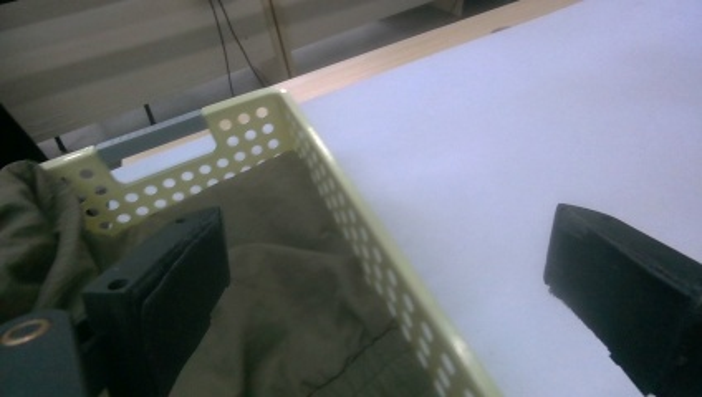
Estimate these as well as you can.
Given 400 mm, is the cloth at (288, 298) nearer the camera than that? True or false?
true
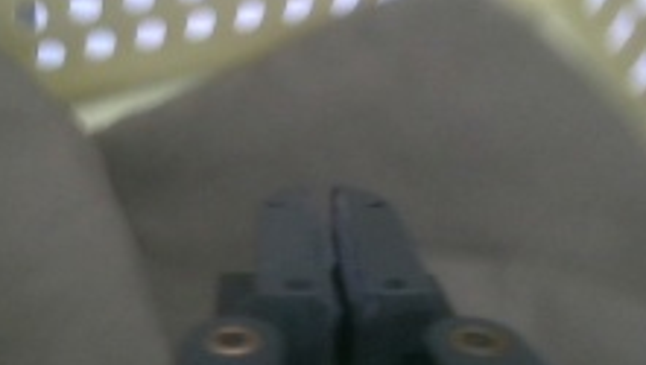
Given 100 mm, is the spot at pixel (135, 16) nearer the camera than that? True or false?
false
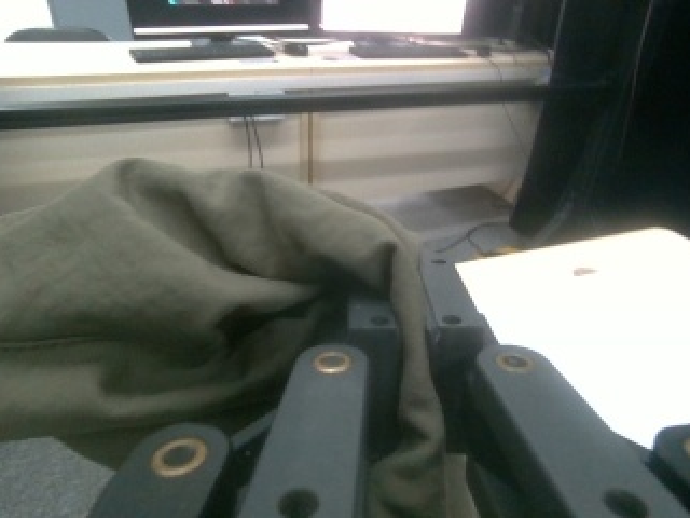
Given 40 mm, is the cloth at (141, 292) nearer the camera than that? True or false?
false
